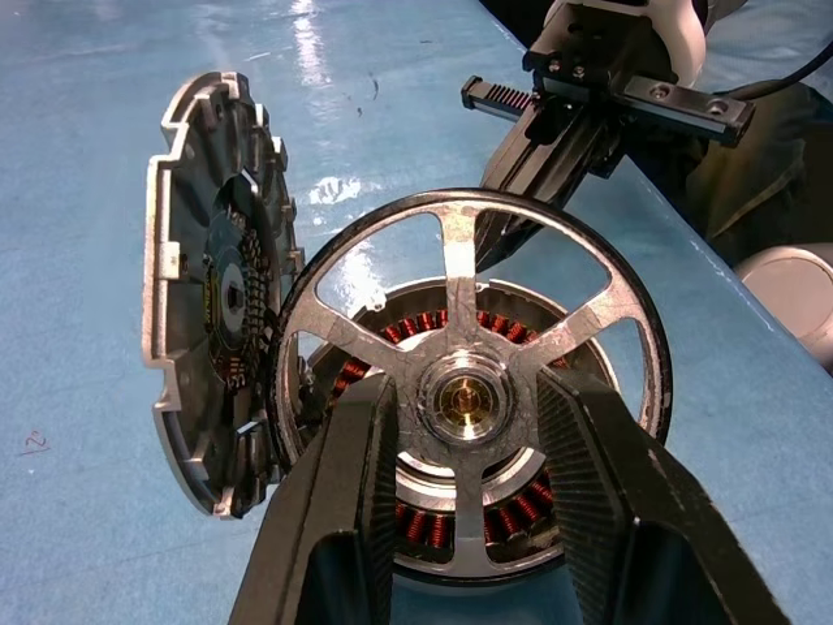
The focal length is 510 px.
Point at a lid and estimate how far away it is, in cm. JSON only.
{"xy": [224, 261], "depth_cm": 10.4}
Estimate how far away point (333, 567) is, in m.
0.06
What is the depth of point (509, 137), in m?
0.20
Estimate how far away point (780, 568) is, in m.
0.14
